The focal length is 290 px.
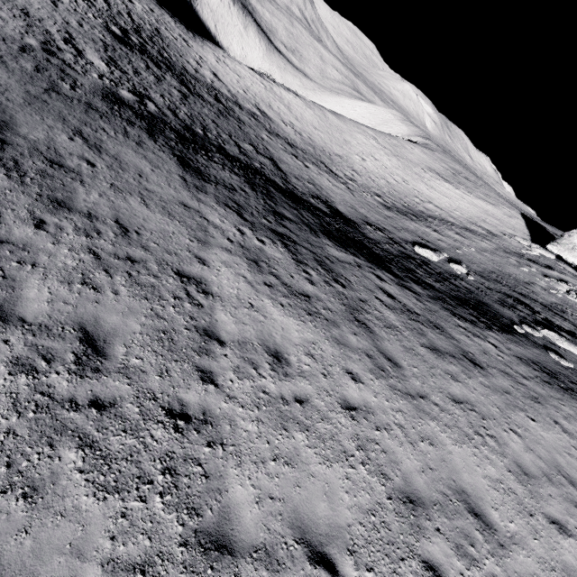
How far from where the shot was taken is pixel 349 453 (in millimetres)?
6527

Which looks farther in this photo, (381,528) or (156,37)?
(156,37)

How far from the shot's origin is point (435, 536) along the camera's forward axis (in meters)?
5.92

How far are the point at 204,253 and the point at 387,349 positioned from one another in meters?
7.02

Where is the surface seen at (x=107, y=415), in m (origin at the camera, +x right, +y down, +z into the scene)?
(-3.25, 2.28, 5.19)

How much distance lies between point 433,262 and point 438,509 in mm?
16419

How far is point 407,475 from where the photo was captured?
6.66 metres

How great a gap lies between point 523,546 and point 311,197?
18819mm

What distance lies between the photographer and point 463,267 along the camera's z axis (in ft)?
67.8

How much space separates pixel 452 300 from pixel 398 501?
11.7 m

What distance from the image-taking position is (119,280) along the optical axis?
734cm

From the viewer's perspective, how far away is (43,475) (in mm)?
4305

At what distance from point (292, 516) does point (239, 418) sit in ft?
6.51

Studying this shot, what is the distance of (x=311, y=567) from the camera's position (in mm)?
4832

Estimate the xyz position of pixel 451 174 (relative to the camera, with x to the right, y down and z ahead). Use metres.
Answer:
(27.46, -19.25, 48.69)

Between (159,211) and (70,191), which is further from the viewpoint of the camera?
(159,211)

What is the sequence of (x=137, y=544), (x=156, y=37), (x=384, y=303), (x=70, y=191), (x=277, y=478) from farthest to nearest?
(x=156, y=37)
(x=384, y=303)
(x=70, y=191)
(x=277, y=478)
(x=137, y=544)

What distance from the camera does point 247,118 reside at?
1113 inches

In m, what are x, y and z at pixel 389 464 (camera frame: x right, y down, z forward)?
(2.35, 4.09, 6.70)

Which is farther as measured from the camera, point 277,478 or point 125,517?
point 277,478

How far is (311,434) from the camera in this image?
6512mm

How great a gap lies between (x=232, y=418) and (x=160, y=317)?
118 inches

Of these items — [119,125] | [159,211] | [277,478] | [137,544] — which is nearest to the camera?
[137,544]
